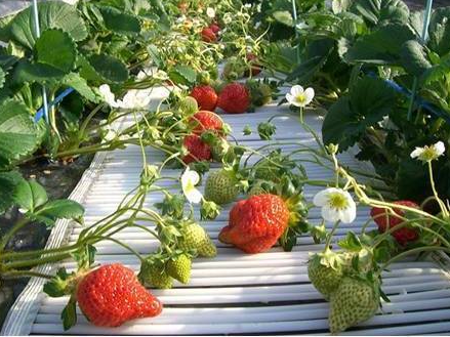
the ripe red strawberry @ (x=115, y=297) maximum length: 5.0 cm
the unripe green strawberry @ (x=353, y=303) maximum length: 3.6 cm
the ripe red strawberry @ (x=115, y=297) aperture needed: 3.6 cm
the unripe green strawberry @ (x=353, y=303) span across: 2.4 cm
